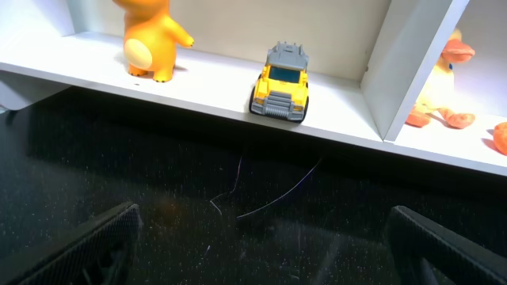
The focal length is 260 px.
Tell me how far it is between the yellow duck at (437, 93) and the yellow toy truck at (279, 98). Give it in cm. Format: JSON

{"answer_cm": 22.0}

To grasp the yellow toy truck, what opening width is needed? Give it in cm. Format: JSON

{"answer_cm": 5.1}

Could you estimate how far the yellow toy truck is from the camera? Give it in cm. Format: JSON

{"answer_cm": 26.2}

